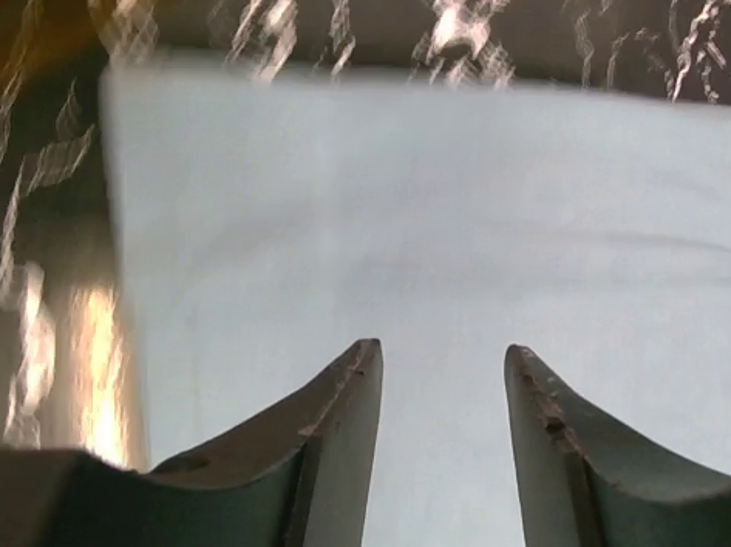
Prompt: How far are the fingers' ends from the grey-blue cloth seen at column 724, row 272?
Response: ~11.9 inches

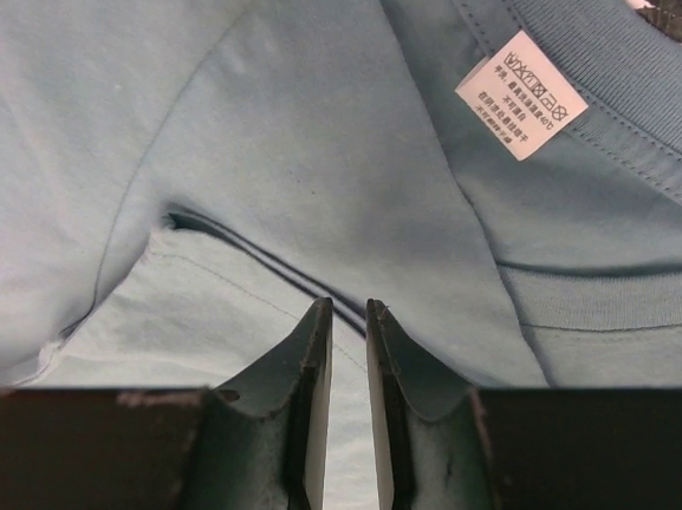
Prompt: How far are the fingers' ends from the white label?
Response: ~3.2 inches

